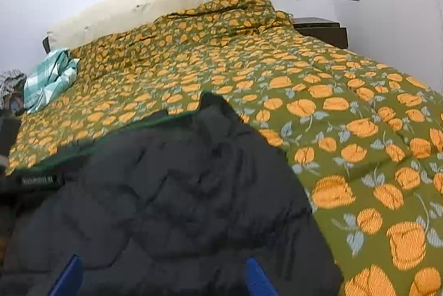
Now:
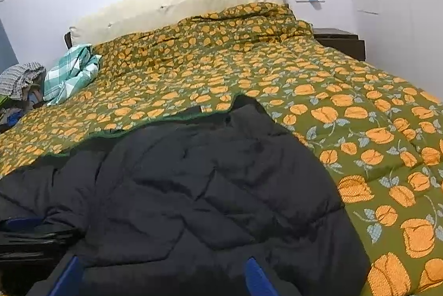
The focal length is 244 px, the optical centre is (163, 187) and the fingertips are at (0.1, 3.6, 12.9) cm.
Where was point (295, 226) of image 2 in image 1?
[250, 237]
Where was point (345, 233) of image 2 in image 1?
[308, 244]
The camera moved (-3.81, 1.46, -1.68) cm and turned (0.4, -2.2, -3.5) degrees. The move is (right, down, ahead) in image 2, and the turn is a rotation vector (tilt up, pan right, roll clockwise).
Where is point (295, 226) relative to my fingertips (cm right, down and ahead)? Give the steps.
Same point in image 1: (250, 237)
Lens distortion: too large to triangulate
Estimated depth ≈ 16.2 cm
Right of the camera ≈ 9.9 cm
Down from the camera ≈ 3.0 cm
Offset = (right, down, depth) - fingertips = (9.9, 3.0, 16.2) - (0.1, 3.6, 12.9) = (9.8, -0.6, 3.3) cm
If I closed now, would that point be between the fingertips? no
